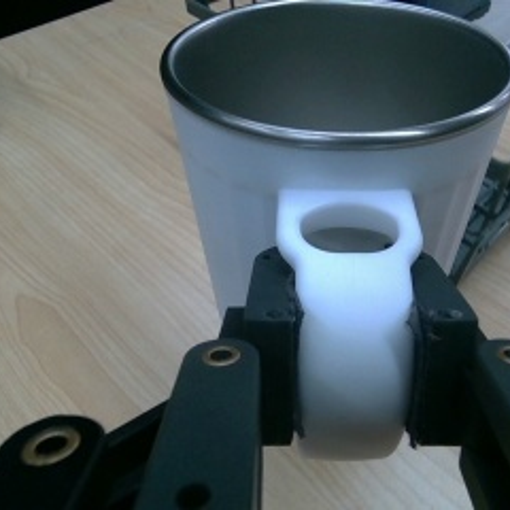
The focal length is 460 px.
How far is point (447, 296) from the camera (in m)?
0.079
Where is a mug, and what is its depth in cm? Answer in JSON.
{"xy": [311, 181], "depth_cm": 9.4}
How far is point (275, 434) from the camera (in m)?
0.080
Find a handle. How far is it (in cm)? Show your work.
Location: (351, 270)
Opposite edges: (349, 192), (349, 457)
Size in the image = 457 − 192 = 265 px
True size ≈ 5.1 cm
Distance from the camera = focal length × true size / size in the image = 460 × 5.1 / 265 = 8.9 cm
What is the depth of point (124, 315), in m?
0.260
